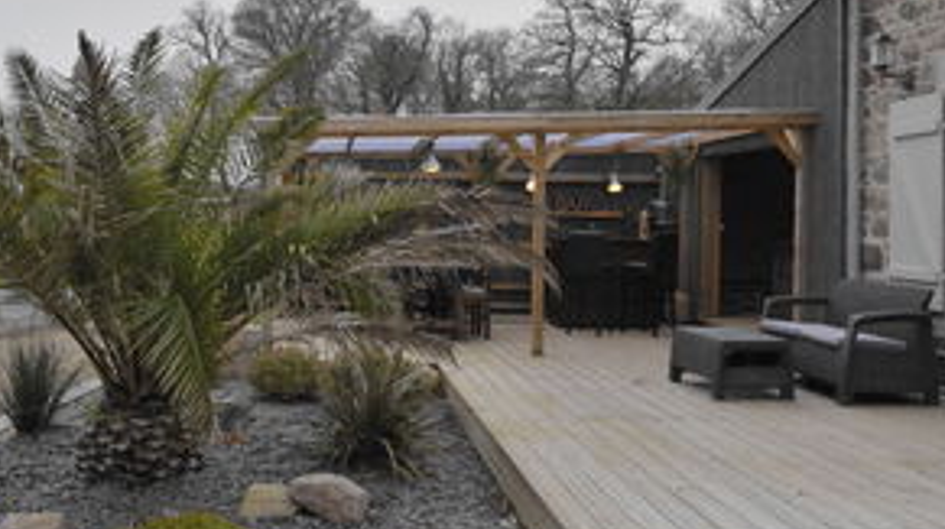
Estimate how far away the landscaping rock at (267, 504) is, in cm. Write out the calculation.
Opposite edges: (238, 511), (297, 509)
Real span ≈ 26.5 cm
Apparent span = √((297 - 238)² + (511 - 509)²) = 59 px
Focal length ≈ 790 px
Distance from the camera = focal length × real span / apparent span = 790 × 26.5 / 59 = 354.8 cm
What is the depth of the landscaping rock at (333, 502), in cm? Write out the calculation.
Opposite edges: (288, 484), (369, 508)
Real span ≈ 37.1 cm
Apparent span = √((369 - 288)² + (508 - 484)²) = 84 px
Distance from the camera = focal length × real span / apparent span = 790 × 37.1 / 84 = 348.9 cm
